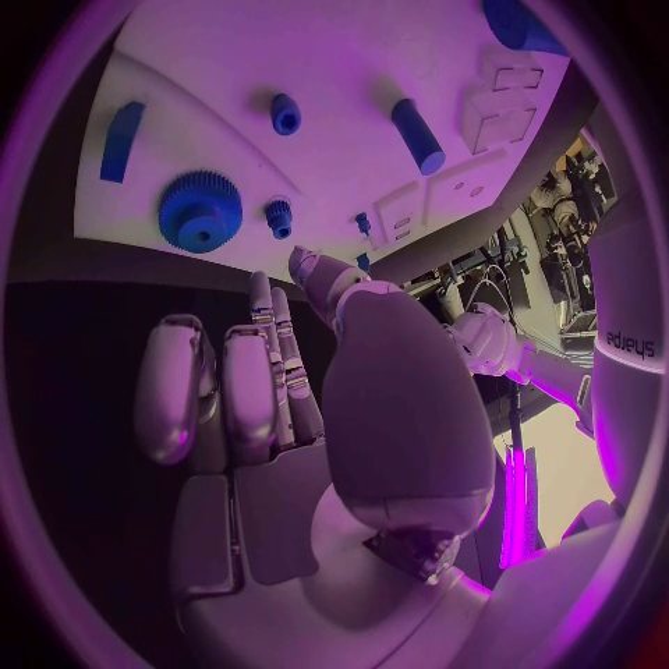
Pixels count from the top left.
Which is the more distant of the spot at pixel 229,230 and the spot at pixel 184,273?

the spot at pixel 184,273

Work out how far the spot at pixel 402,201 is from the camera's viewpoint. Give it in cm.

around 18.4 cm

From the camera's point of view, is the spot at pixel 383,190 or the spot at pixel 435,204 farther away?

the spot at pixel 435,204

From where this photo was taken, how far away is the spot at pixel 321,237? Give it in cm.

around 21.7 cm

The spot at pixel 358,165 is how far from the camera? Give it in cm.

around 12.7 cm

How far is the spot at pixel 358,165 located from the spot at pixel 229,230? Give it in cm.

around 11.0 cm

